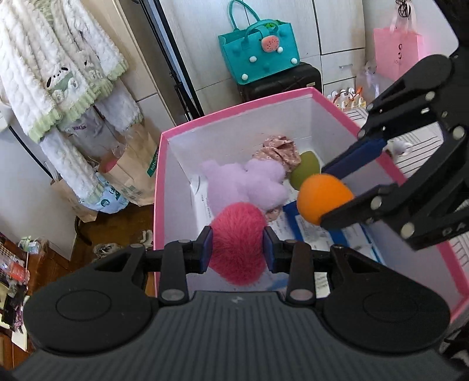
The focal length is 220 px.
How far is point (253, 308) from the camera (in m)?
0.051
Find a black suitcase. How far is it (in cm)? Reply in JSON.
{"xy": [302, 76], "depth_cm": 77.8}
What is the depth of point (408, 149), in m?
0.268
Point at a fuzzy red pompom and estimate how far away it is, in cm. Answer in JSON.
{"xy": [238, 259], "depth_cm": 13.8}
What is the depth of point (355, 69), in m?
1.002
